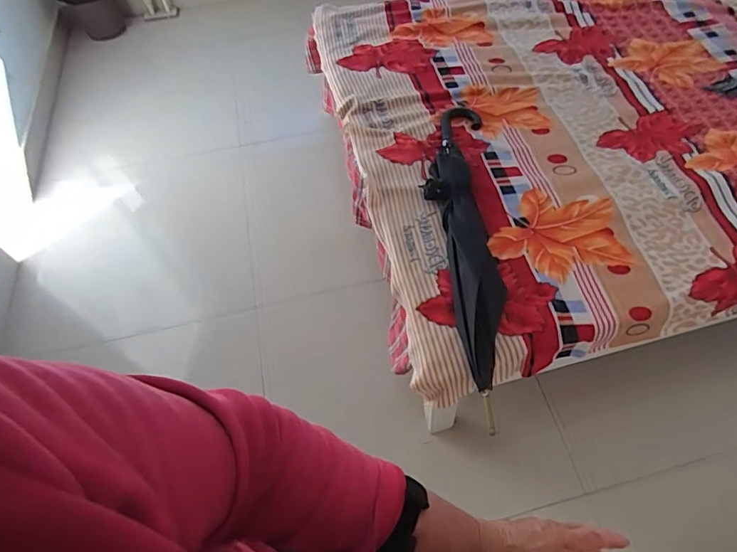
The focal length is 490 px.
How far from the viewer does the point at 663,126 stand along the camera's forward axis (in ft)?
4.147

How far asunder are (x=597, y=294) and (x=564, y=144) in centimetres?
44.9

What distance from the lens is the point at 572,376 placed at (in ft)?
5.244

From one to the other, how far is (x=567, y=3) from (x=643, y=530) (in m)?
1.564

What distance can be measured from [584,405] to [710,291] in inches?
25.02

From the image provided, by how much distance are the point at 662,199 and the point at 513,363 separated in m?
0.583

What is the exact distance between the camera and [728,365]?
4.718 feet

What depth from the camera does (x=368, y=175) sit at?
1.264 m

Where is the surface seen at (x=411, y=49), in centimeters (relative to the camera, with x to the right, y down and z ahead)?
(13.0, -67.3, 144.3)

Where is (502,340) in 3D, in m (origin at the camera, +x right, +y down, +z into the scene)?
(0.281, 0.134, 0.996)

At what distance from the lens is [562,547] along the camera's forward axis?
40.3 cm

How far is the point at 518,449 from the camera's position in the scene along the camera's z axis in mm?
1494

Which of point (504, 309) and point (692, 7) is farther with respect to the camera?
point (692, 7)

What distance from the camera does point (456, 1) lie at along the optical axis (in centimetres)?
155.0

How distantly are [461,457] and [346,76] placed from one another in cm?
123.0

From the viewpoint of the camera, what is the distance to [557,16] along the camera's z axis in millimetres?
1485

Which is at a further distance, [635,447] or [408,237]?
[635,447]

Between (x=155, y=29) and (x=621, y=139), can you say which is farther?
(x=155, y=29)

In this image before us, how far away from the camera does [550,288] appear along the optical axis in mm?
1047

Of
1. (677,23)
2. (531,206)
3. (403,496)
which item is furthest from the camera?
(677,23)

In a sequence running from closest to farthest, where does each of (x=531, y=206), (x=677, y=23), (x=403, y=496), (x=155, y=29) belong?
(x=403, y=496) → (x=531, y=206) → (x=677, y=23) → (x=155, y=29)

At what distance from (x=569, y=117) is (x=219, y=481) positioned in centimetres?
132.7

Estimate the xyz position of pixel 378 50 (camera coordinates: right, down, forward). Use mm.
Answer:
(34, -681, 1479)
